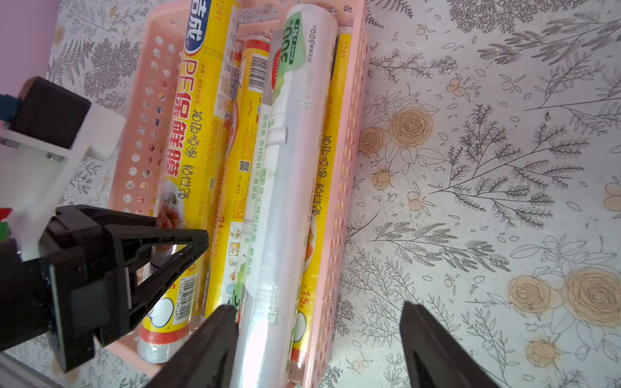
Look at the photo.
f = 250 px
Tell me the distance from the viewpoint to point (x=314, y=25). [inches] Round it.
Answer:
approx. 8 in
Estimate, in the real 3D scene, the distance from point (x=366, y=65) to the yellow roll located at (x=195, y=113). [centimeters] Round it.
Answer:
approx. 17 cm
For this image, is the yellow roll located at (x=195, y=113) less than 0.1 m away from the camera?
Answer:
no
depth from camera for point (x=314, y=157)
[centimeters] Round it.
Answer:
approx. 21 cm
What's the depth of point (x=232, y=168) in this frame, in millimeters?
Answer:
approx. 270 mm
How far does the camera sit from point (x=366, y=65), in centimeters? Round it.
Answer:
approx. 25 cm
